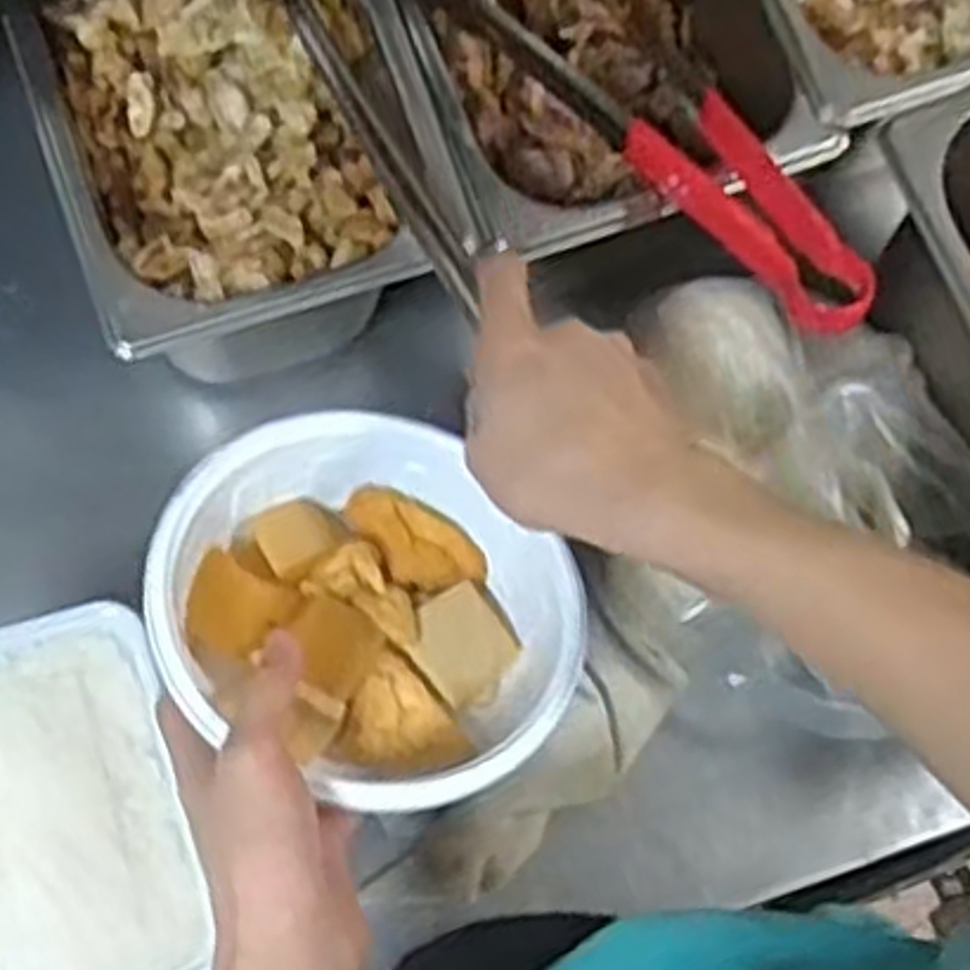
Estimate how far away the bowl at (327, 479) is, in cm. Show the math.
Edge pixels: (142, 611), (587, 611)
True span ≈ 18.3 cm
Span in the image = 587 − 142 = 445 px
Focal length ≈ 1360 px
Depth = focal length × true span ÷ span in the image = 1360 × 18.3 ÷ 445 = 55.9 cm
